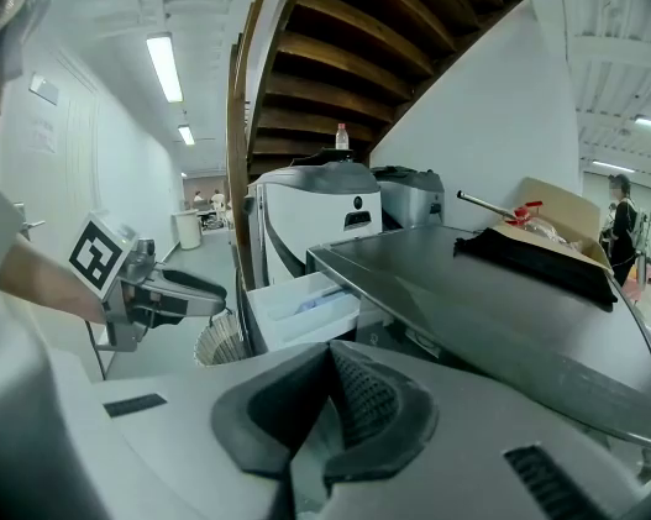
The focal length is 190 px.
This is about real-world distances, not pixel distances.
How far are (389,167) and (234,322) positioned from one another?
129.0 cm

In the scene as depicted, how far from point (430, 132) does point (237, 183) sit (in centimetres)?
161.0

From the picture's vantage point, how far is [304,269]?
0.728 m

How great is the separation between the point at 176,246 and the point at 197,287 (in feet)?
14.255

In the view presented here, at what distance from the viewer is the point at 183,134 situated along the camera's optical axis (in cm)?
254.1

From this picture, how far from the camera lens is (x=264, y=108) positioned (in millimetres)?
1056

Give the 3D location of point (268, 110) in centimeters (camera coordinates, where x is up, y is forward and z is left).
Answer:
(105.4, 107.8, 41.6)

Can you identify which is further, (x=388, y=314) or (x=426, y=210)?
(x=426, y=210)

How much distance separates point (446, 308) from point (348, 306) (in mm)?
148

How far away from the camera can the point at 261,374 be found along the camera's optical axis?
71mm

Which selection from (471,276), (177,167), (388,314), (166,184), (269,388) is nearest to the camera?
(269,388)

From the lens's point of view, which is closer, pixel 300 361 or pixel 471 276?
pixel 300 361

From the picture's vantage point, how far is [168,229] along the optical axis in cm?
310.1

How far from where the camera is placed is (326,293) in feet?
1.088

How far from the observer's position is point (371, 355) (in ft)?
0.292

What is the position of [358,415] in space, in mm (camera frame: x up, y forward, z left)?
(-81, 81, -16)

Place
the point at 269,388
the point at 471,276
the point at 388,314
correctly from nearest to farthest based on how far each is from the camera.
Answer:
the point at 269,388 → the point at 388,314 → the point at 471,276

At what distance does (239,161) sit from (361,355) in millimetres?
1636

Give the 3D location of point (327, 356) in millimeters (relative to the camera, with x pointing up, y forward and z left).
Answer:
(-55, 101, -1)

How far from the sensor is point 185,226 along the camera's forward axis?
338.3 cm

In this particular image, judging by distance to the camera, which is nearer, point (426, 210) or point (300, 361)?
point (300, 361)

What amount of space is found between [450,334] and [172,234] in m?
4.569

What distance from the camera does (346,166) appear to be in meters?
0.667
